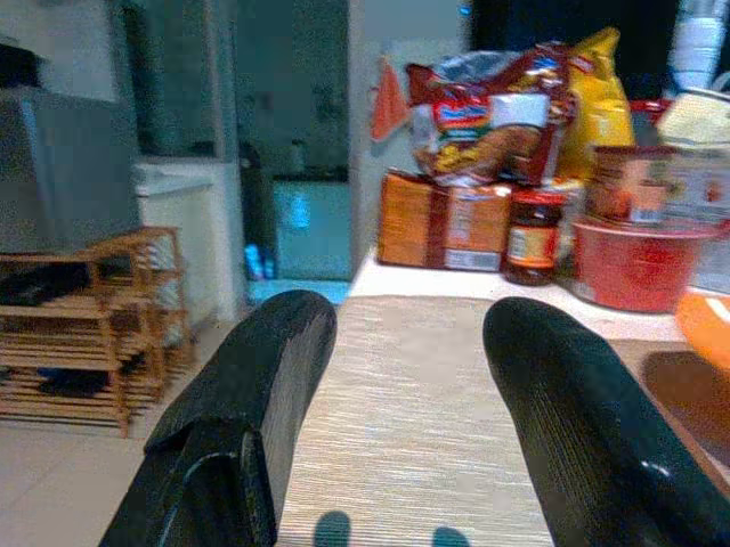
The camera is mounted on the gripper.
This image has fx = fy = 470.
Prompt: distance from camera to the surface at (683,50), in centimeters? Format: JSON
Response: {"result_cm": 67.5}

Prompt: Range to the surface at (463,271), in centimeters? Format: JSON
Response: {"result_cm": 60.9}

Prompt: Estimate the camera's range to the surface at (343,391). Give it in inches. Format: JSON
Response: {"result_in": 12.1}

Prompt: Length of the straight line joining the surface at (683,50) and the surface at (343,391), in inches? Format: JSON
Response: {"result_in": 28.5}

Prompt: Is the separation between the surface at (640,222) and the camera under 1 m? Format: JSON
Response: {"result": true}

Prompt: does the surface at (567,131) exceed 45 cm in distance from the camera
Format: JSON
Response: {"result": true}

